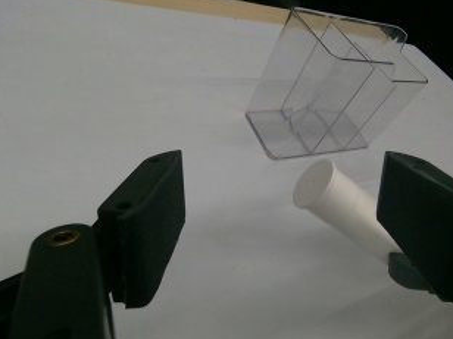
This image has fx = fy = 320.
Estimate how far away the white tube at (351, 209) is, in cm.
15.0
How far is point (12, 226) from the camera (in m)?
0.16
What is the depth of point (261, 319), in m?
0.17
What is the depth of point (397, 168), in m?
0.09
